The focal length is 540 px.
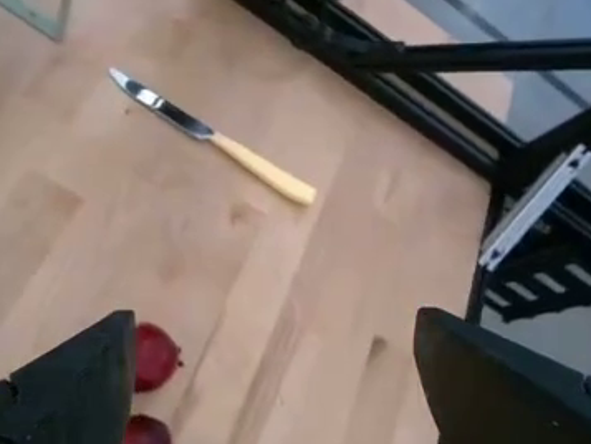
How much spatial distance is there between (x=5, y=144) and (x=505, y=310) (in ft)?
2.312

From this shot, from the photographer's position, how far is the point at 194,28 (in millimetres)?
523

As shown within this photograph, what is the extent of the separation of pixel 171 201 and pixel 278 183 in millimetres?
105

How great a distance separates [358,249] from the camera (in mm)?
529

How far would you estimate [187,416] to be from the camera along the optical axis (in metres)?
0.388

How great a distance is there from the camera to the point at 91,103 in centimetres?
43.8

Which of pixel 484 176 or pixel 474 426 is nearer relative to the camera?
pixel 474 426

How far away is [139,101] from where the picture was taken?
46.2 centimetres

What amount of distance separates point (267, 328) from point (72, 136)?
22.6 centimetres

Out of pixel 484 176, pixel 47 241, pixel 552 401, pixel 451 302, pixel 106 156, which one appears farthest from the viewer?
pixel 484 176

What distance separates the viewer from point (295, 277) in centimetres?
48.0

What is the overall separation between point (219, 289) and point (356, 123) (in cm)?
25.3

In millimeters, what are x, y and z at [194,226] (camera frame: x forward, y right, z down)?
(448, -86, 4)

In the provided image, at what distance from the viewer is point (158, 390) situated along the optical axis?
38.4 centimetres

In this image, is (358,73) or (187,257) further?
(358,73)

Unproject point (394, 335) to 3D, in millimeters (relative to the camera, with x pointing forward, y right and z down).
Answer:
(513, 90, 106)

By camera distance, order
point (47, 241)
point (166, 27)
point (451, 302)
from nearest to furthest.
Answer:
point (47, 241)
point (166, 27)
point (451, 302)

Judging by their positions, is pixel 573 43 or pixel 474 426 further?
pixel 573 43

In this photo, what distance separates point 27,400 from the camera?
0.208 feet

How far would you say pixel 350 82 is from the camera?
605mm

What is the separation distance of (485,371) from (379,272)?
44.9cm

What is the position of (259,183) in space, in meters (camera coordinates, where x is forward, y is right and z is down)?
(0.496, -0.035, -0.036)

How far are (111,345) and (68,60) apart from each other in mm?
425
